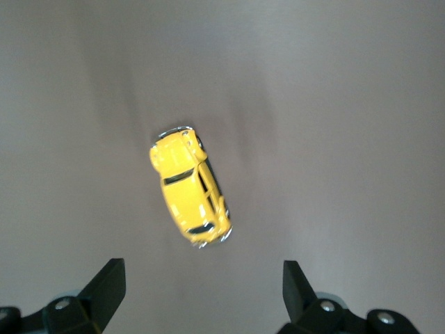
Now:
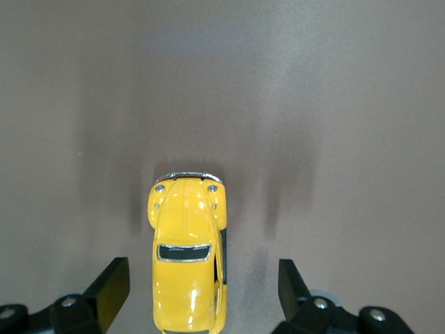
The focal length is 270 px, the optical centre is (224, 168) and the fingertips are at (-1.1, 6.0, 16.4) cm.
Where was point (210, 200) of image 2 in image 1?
[185, 141]
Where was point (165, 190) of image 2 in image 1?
[158, 146]
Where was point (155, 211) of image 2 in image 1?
[156, 161]
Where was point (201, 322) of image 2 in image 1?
[209, 217]
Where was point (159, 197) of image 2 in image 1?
[156, 152]
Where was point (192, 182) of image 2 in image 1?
[173, 135]
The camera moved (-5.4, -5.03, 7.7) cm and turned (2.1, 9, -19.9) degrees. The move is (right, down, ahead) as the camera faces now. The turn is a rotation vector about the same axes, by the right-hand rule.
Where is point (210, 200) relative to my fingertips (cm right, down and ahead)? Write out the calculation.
Same point in image 1: (185, 141)
Lens distortion: small
Without the rotation = (185, 141) rotated by (-2.1, -9, 19.9) degrees = (152, 131)
Parallax in y = 131 − 200 = -69 px
Pixels from centre = 131 − 168 = -37 px
Depth = (focal length × move down − pixels from centre × move ahead) ÷ parallax = (270 × (-5.03) − (-37) × 7.7) ÷ (-69) = (-1358.1 − (-284.9)) ÷ (-69) = -1073.2 ÷ (-69) = 15.6 cm
Right of the camera = (x − centre x) × depth ÷ focal length = (210 − 224) × 15.6 ÷ 270 = -0.8 cm
Down from the camera = (y − centre y) × depth ÷ focal length = (200 − 168) × 15.6 ÷ 270 = 1.8 cm
Offset = (right, down, depth) − fingertips = (-0.8, 1.8, 15.6) − (-1.1, 6.0, 16.4) = (0.3, -4.2, -0.8) cm
Between the fingers? no
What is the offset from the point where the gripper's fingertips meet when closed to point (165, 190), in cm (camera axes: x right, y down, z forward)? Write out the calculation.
Same point in image 1: (158, 146)
Lens distortion: small
Without the rotation = (158, 146) rotated by (-2.1, -9, 19.9) degrees = (123, 125)
Parallax in y = 125 − 190 = -65 px
Pixels from centre = 125 − 168 = -43 px
Depth = (focal length × move down − pixels from centre × move ahead) ÷ parallax = (270 × (-5.03) − (-43) × 7.7) ÷ (-65) = (-1358.1 − (-331.1)) ÷ (-65) = -1027 ÷ (-65) = 15.8 cm
Right of the camera = (x − centre x) × depth ÷ focal length = (165 − 224) × 15.8 ÷ 270 = -3.5 cm
Down from the camera = (y − centre y) × depth ÷ focal length = (190 − 168) × 15.8 ÷ 270 = 1.3 cm
Offset = (right, down, depth) − fingertips = (-3.5, 1.3, 15.8) − (-1.1, 6.0, 16.4) = (-2.4, -4.7, -0.6) cm
Between the fingers? no
